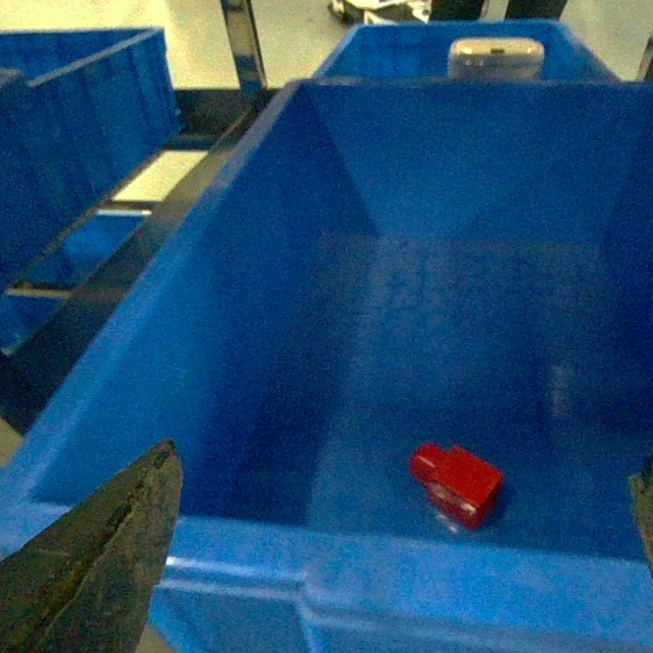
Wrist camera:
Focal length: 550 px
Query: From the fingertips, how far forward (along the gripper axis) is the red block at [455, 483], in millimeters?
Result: 178 mm
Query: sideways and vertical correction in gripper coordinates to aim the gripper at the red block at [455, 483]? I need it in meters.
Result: Right by 0.047 m, down by 0.183 m
